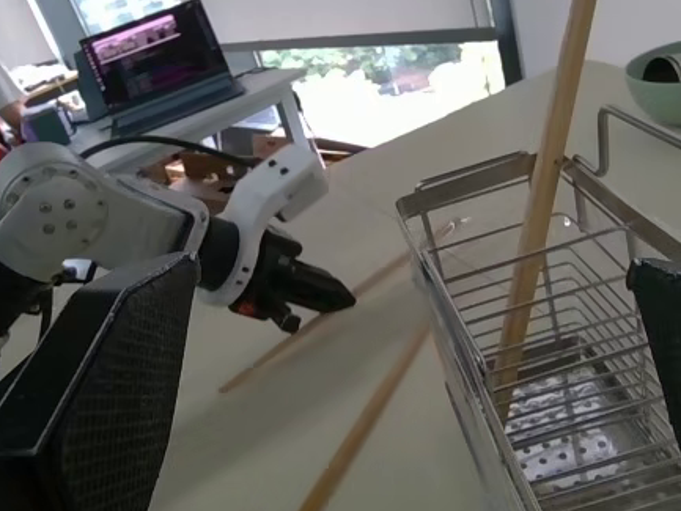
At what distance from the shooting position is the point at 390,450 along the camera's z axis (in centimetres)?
35.8

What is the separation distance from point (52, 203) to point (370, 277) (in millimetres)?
275

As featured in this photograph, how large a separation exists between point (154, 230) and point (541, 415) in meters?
0.233

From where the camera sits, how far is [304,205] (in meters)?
0.407

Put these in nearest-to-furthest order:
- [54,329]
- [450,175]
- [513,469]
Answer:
[54,329]
[513,469]
[450,175]

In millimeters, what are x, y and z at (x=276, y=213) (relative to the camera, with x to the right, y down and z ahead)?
(-41, -27, 394)

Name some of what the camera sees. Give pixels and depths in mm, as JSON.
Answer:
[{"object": "laptop", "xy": [153, 52], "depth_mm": 1523}]

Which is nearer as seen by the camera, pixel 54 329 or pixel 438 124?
pixel 54 329

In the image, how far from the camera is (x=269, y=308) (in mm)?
429

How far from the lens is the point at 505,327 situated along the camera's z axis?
0.299 metres

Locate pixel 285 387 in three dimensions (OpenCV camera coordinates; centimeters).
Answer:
(-3.8, 9.1, 43.0)

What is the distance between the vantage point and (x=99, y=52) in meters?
1.502

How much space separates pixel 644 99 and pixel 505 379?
455 mm

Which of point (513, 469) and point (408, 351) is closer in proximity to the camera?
point (513, 469)

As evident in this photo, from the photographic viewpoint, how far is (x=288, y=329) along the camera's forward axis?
46.5cm

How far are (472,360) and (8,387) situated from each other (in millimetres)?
151

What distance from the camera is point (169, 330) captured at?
8.7 centimetres

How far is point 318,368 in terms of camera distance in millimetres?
437
